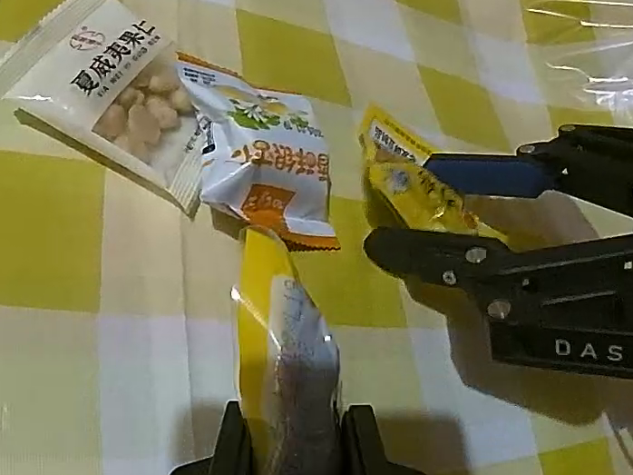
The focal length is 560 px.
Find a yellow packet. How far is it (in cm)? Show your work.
Pixel: (287, 346)
Opposite edges: (247, 421), (337, 418)
Size in pixels = sqrt((337 - 247)^2 + (421 - 418)^2) = 90 px
Real size: about 1.7 cm
Depth = focal length * real size / size in pixels = 560 * 1.7 / 90 = 10.6 cm
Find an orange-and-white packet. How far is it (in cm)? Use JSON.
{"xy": [267, 162], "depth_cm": 17.6}
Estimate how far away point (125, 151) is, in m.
0.17
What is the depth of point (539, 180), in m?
0.21
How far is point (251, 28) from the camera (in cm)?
25.2
